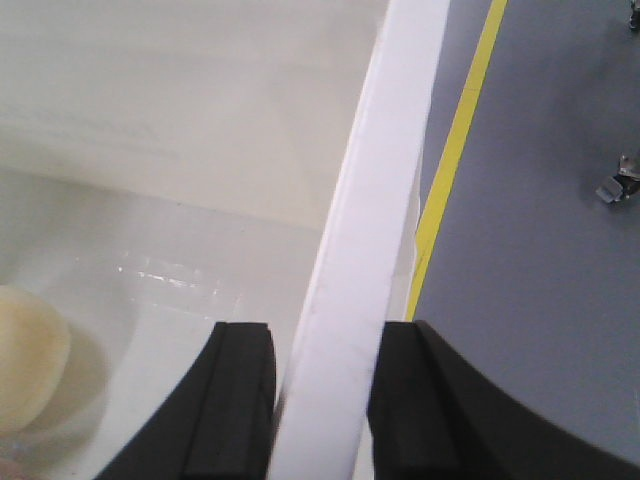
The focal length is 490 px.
(1) Work out how much farther the spot at pixel column 537, row 71 lies from the camera than the spot at pixel column 144, row 53 does. Reply in plain English.
Solution: I'd say 52.5in.
(2) distance from camera to the spot at pixel column 206, row 333? Reply in plain English.
Solution: It's about 12.8in away.
(3) What is the depth value of the spot at pixel column 464, row 429? Reply in plain English.
Solution: 2.8in or so.
(4) Could you estimate how much farther the spot at pixel column 625, row 283 is from the camera than the spot at pixel column 128, row 38? Reply in plain English.
Solution: Roughly 38.7in.
(5) What distance is the spot at pixel column 502, row 79 from the camera at? Reply in plain English.
Solution: Depth: 62.5in.
